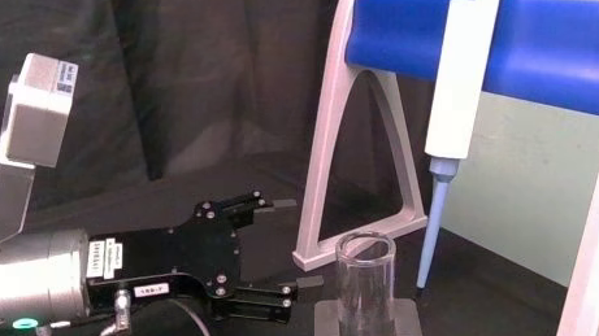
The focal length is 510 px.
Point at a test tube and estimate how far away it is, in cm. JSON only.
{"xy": [363, 252], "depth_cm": 14.4}
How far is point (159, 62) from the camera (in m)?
0.73
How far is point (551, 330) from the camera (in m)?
0.43
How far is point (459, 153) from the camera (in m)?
0.34
